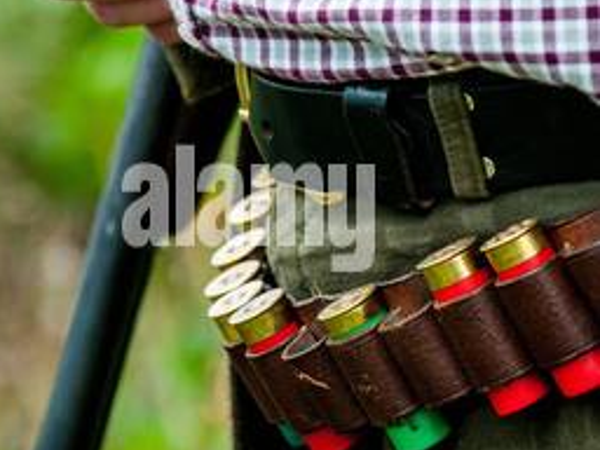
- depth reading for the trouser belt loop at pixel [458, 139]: 32 inches.
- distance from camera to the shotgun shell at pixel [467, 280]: 33 inches.
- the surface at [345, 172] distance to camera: 34 inches.
